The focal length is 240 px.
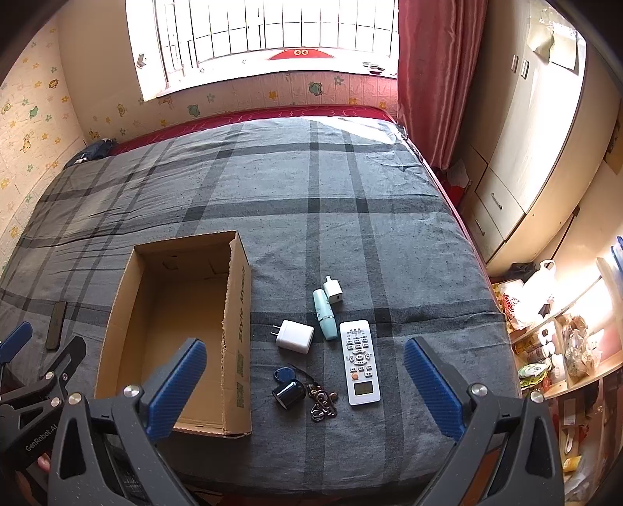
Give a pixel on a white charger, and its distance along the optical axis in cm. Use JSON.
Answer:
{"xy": [295, 336], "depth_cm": 35.7}

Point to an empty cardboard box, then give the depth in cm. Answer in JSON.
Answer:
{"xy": [238, 323], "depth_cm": 30.8}

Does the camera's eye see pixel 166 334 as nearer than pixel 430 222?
Yes

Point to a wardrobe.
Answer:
[545, 148]

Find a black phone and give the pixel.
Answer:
(55, 325)

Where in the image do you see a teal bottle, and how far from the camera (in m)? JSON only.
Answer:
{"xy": [324, 314], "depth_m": 0.379}

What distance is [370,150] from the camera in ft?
2.299

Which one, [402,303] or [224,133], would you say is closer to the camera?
[402,303]

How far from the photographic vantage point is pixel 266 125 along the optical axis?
800 millimetres

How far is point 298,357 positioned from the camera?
358 mm

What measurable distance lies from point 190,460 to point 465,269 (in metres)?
0.614

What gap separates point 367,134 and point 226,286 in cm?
72.1

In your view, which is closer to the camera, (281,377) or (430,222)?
(281,377)

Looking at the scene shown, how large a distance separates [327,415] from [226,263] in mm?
306

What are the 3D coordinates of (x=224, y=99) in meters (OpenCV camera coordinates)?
(-0.454, -0.941, 1.019)

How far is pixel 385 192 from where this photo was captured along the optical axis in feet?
1.895

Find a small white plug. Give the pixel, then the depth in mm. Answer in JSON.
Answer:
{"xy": [333, 292], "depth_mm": 398}

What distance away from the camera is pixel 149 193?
639 mm

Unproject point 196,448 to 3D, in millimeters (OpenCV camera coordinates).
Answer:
(-172, 277, 264)

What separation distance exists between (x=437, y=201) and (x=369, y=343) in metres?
0.431

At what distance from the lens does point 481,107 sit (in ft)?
2.610

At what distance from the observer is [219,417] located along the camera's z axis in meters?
0.299

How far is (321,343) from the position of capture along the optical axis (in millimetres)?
371
